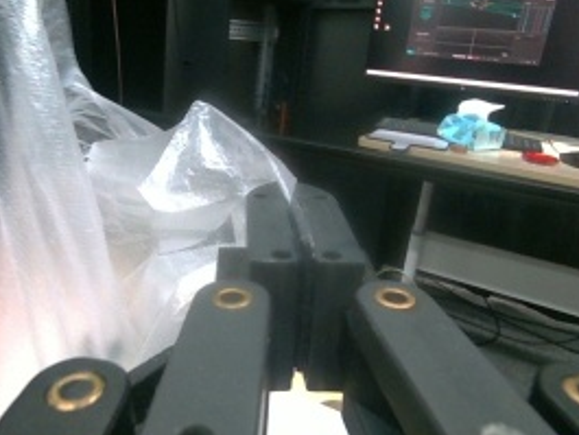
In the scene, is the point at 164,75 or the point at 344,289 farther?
the point at 164,75

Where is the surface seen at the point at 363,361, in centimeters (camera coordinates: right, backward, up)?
(1.1, -7.2, -2.2)

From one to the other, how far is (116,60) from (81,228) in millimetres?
1419

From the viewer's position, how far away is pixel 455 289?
1928 millimetres

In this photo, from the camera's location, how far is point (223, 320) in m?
0.065

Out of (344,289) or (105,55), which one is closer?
(344,289)

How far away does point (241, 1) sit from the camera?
1751 mm

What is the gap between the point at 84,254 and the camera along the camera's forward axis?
0.138 m

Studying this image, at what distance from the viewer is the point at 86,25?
4.439 ft

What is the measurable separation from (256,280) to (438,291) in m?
1.895

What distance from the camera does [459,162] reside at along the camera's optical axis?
109.0cm

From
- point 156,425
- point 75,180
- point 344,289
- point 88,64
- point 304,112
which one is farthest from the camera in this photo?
point 304,112

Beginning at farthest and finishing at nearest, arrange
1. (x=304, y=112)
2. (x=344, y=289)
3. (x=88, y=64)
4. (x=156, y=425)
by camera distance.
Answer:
(x=304, y=112) > (x=88, y=64) > (x=344, y=289) > (x=156, y=425)

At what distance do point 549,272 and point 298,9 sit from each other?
133.5 cm

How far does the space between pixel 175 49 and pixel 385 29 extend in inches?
25.87

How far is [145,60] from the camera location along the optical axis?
139.4 centimetres

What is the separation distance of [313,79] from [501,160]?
104.9 centimetres

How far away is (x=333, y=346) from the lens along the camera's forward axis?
0.079 metres

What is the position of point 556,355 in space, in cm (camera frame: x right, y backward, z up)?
(89.8, -169.4, -46.6)

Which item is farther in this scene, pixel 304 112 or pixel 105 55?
pixel 304 112

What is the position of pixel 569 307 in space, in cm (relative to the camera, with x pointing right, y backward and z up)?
(85.5, -153.8, -27.5)

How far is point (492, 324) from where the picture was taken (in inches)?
72.28

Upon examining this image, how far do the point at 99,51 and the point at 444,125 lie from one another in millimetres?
1027
